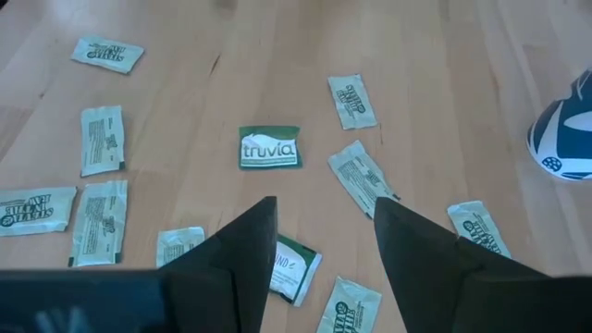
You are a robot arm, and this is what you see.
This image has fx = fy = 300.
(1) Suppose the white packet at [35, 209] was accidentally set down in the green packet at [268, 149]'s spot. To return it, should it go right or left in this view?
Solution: left
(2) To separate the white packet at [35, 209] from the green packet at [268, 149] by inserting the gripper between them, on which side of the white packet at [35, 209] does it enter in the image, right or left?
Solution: right
